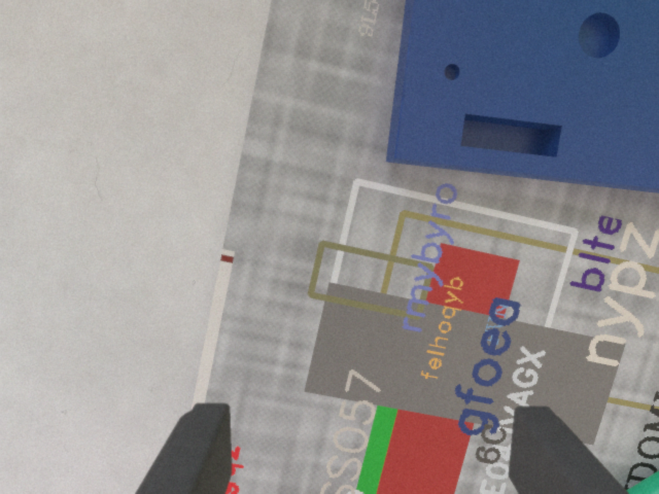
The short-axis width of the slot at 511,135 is 1.0 cm.
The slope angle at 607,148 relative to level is 0°.
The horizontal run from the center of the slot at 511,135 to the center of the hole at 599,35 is 4.0 cm.
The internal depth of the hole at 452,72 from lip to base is 0.4 cm.
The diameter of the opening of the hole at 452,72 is 0.5 cm.
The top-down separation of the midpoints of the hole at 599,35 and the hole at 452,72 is 4.7 cm.
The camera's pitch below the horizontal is 81°.
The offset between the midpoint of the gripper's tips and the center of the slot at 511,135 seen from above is 8.9 cm.
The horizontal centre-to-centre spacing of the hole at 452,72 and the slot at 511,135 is 2.7 cm.
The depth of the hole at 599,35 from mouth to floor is 0.5 cm.
